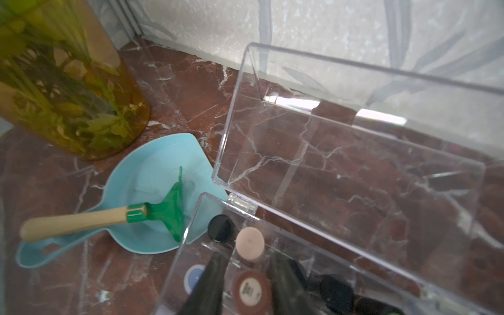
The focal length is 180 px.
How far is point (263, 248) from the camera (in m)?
0.112
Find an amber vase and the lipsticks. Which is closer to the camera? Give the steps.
Amber vase: pixel (68, 82), depth ≈ 21.4 cm
Lipsticks: pixel (250, 244), depth ≈ 11.3 cm
Depths: 11.3 < 21.4
Answer: lipsticks
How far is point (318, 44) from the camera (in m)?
0.277
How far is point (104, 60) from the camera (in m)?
0.233
